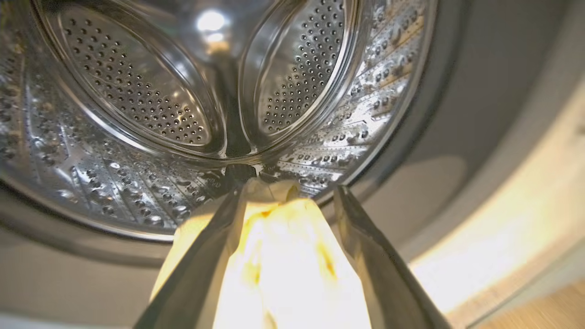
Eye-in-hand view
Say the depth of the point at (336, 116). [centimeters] 36.5 cm.
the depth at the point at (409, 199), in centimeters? 13.5 cm.
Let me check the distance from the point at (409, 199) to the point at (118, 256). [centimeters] 21.9 cm.
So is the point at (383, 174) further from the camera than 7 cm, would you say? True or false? True.
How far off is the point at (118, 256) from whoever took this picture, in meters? 0.172 m.
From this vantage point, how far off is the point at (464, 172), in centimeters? 11.0 cm.
